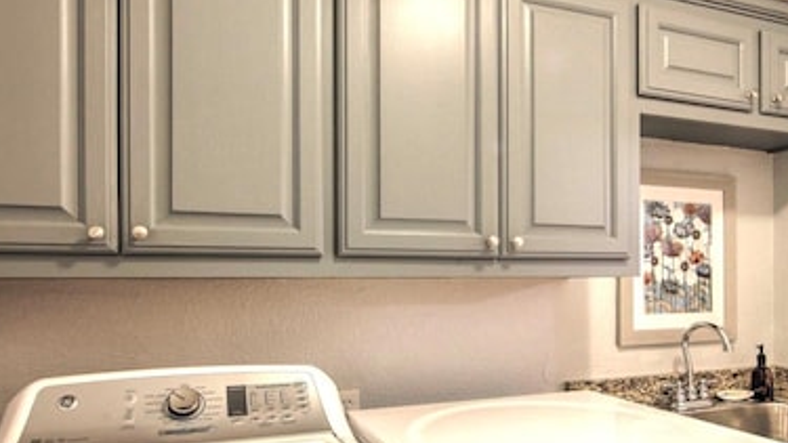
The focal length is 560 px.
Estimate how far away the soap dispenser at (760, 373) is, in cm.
213.5
